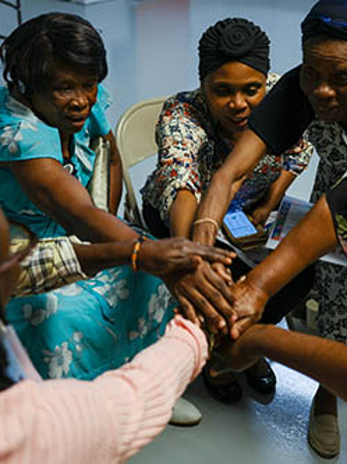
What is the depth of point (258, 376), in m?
2.786
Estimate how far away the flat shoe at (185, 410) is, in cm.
260.5
